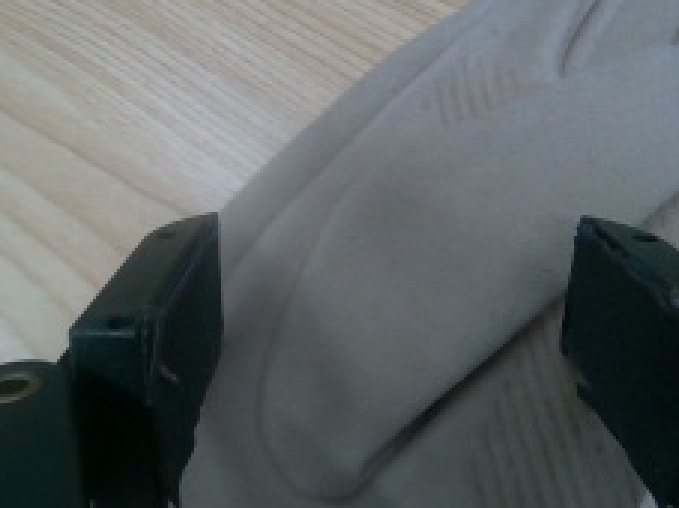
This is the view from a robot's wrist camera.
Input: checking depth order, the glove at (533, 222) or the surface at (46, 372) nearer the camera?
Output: the surface at (46, 372)
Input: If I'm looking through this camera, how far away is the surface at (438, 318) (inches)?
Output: around 4 inches
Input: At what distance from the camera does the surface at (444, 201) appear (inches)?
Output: around 4 inches
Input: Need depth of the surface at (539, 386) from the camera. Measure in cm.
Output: around 9 centimeters
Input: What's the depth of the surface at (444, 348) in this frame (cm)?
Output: around 9 centimeters
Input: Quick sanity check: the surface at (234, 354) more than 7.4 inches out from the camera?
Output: no
